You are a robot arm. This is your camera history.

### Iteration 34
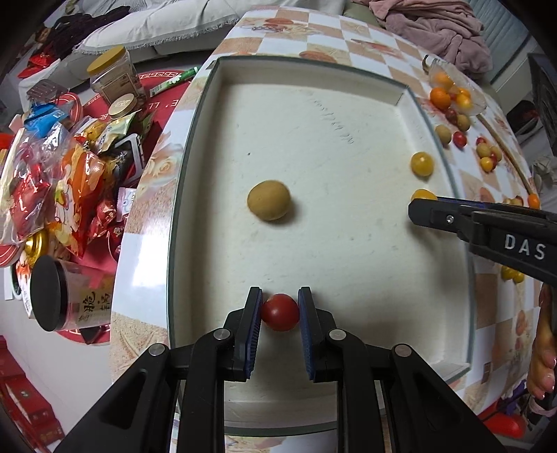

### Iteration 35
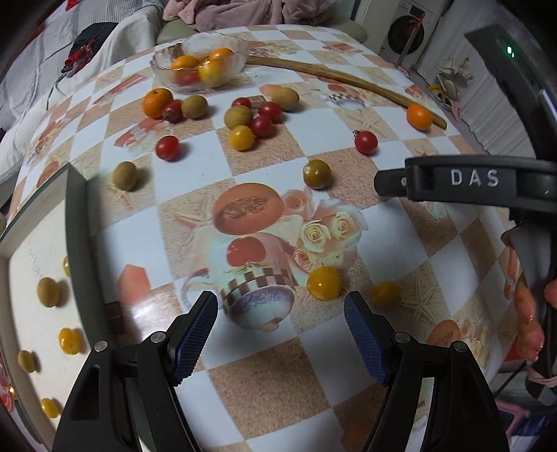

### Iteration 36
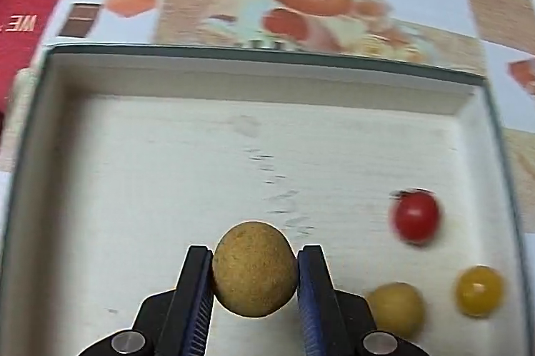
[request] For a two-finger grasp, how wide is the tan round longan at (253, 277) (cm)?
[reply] around 2.1 centimeters
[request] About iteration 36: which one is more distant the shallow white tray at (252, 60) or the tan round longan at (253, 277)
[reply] the shallow white tray
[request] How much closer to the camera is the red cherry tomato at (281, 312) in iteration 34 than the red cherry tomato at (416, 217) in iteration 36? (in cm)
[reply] 6.6 centimeters
